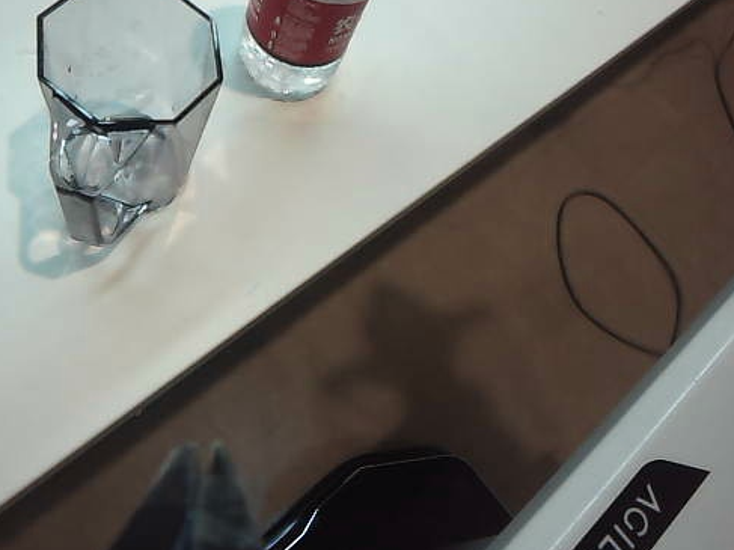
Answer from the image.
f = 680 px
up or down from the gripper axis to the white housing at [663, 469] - Down.
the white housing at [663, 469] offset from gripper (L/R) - Right 19 cm.
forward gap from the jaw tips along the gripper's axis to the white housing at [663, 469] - 15 cm.
